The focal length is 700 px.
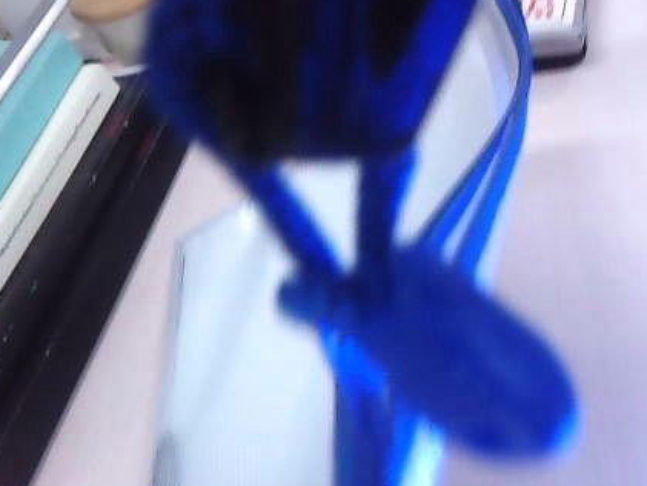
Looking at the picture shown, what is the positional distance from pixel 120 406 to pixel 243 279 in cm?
9.4

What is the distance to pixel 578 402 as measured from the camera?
11.31 inches

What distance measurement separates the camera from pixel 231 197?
0.441 m

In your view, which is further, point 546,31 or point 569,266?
point 546,31

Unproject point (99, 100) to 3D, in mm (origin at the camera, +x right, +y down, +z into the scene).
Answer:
(-146, -92, 457)

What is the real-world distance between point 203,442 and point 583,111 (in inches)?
10.66

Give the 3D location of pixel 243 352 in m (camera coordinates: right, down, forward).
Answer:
(-0.041, 0.056, 0.355)

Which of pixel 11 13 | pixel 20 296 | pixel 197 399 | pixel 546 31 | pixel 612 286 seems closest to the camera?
pixel 612 286

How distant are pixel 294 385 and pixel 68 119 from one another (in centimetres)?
22.9

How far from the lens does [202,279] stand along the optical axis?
1.319ft

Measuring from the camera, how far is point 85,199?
419 mm

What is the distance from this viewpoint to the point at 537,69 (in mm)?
429

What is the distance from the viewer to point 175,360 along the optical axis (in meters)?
0.366

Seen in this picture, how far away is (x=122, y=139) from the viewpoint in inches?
17.69

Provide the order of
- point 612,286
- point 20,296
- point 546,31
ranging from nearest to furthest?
1. point 612,286
2. point 20,296
3. point 546,31

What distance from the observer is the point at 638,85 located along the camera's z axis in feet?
1.292

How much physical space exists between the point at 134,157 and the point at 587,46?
11.43 inches

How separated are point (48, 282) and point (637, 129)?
1.076 feet

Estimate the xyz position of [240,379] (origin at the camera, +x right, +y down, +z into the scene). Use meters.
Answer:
(-0.041, 0.068, 0.345)

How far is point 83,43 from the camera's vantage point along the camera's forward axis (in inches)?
20.23

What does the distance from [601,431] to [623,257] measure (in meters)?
0.088

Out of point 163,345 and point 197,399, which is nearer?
point 197,399

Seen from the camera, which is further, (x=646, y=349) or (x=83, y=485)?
(x=83, y=485)
